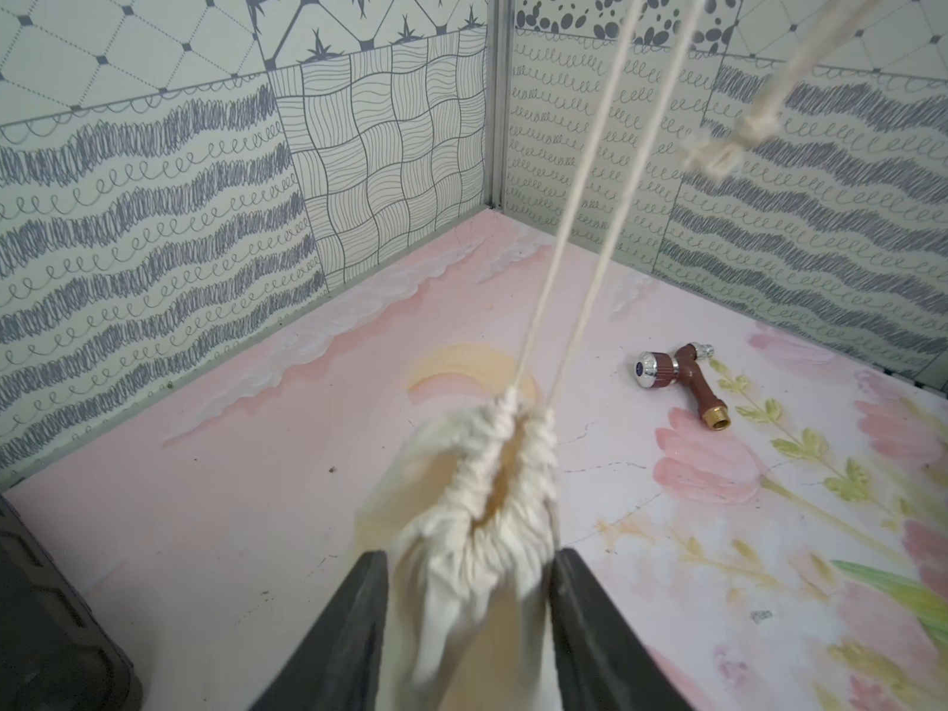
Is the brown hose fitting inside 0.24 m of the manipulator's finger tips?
no
